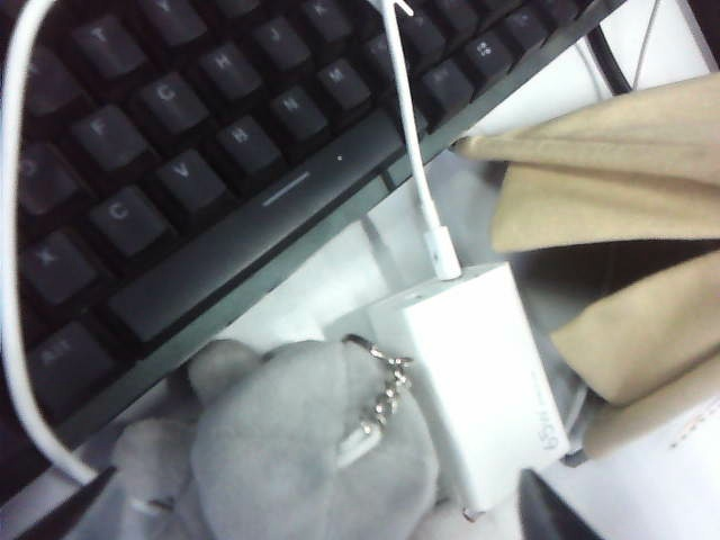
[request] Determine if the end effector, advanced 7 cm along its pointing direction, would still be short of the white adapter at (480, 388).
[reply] no
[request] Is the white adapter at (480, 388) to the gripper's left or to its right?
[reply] right
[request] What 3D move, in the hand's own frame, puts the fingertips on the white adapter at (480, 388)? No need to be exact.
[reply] 4 cm to the right, 3 cm down, 6 cm forward
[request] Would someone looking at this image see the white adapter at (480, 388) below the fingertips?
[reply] no
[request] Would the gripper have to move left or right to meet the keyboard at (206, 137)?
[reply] left
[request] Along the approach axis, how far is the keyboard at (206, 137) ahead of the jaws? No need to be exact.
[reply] 8 cm
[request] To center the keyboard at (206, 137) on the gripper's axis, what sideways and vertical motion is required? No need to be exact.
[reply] 4 cm to the left, 4 cm up
